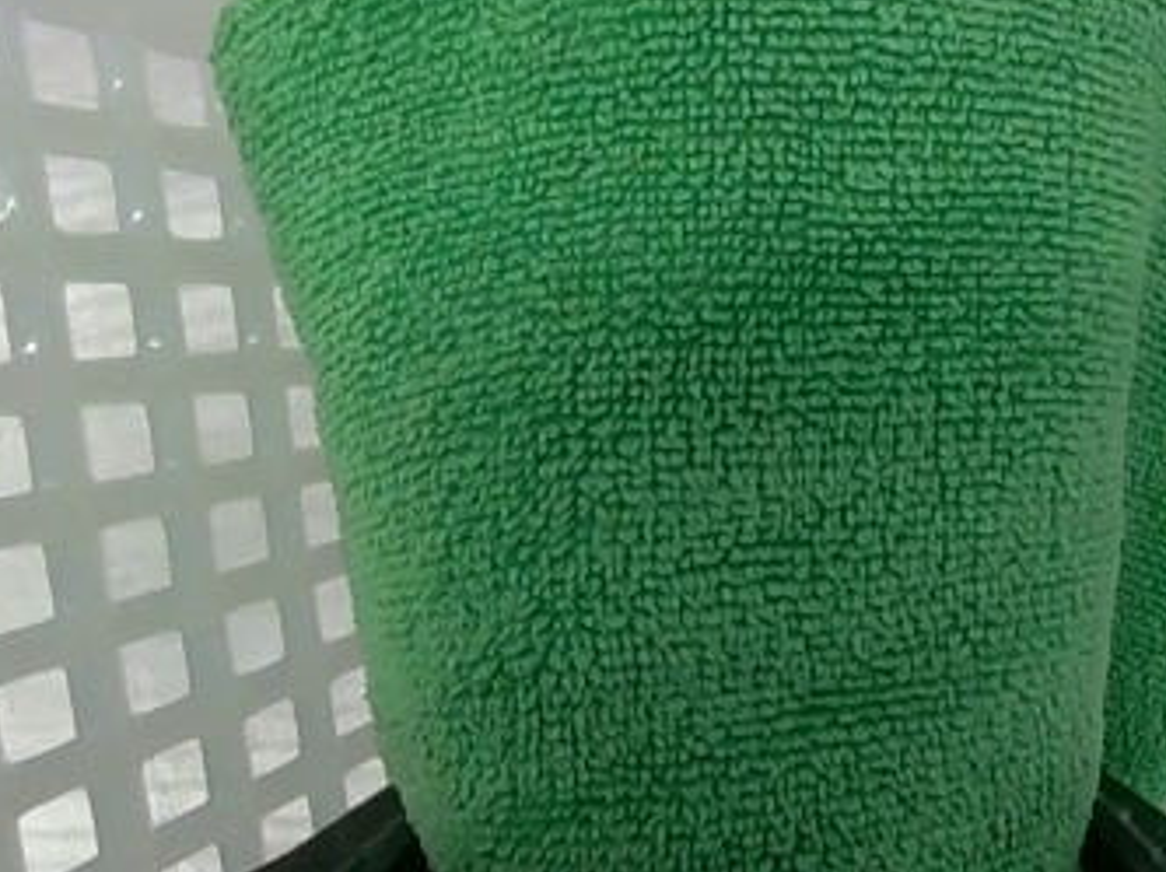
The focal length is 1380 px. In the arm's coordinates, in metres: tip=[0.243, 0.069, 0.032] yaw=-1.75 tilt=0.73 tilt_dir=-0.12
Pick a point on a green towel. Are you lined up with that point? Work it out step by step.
Green towel: at (831, 260)
Where the gripper would land if lowered straight down: (757, 782)
Gap right in the image ≈ 0.008 m
Gap up in the image ≈ 0.049 m
Image right, in the arm's axes = (cos(yaw), sin(yaw)) = (cos(-1.75), sin(-1.75)) = (-0.178, -0.984)
Image up, in the arm's axes = (-sin(yaw), cos(yaw)) = (0.984, -0.178)
Move = gap right · image right + gap up · image up = 0.008 · (-0.178, -0.984) + 0.049 · (0.984, -0.178) = (0.047, -0.017) m
Target = tip + move = (0.243, 0.069) + (0.047, -0.017) = (0.290, 0.052) m
Length of the move = √(0.047² + (-0.017)²) = 0.050 m
Lined up (within 0.02 m)? 0.050 ≥ 0.02, so no
